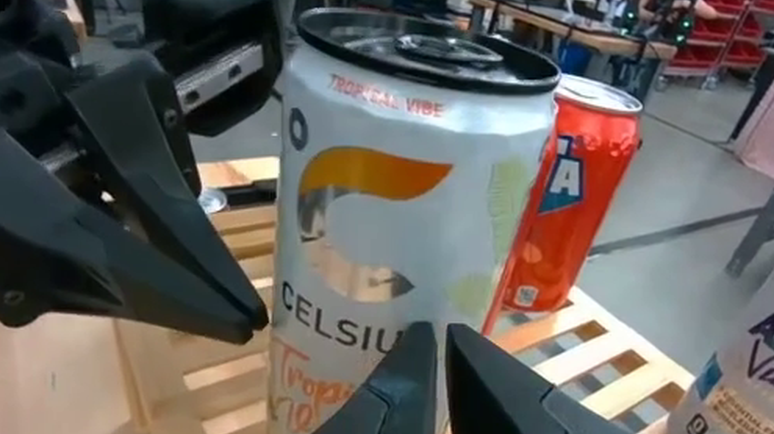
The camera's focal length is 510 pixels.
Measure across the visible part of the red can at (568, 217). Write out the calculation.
Real size ≈ 12.3 cm
Opposite edges: (542, 311), (606, 86)
Size in the image = sqrt((606 - 542)^2 + (311 - 86)^2) = 234 px
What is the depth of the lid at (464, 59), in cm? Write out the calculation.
Real size ≈ 5.0 cm
Opposite edges: (297, 24), (559, 79)
Size in the image = sqrt((559 - 297)^2 + (79 - 24)^2) = 268 px
Depth = focal length * real size / size in the image = 510 * 5.0 / 268 = 9.5 cm
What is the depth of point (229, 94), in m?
0.203
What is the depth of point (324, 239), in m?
0.102
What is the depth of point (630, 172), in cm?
347.0
